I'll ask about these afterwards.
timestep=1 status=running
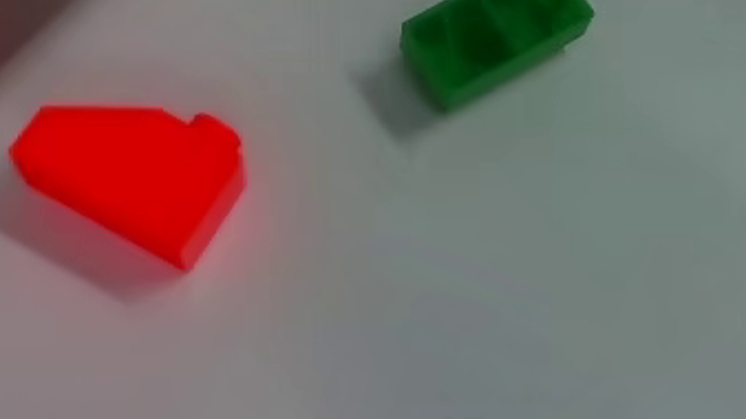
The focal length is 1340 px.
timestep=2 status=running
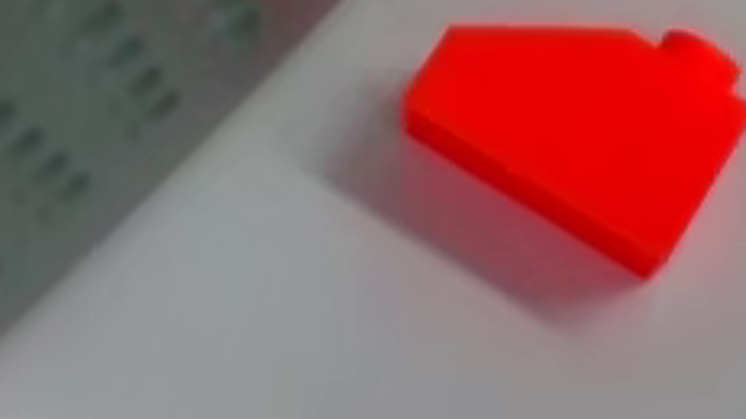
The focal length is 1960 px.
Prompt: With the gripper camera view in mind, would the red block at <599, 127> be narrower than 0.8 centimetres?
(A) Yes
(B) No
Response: (B) No

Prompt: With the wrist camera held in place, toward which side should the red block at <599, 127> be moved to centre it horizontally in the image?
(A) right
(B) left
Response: (B) left

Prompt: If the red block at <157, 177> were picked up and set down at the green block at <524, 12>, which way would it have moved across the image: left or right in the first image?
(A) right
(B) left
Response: (A) right

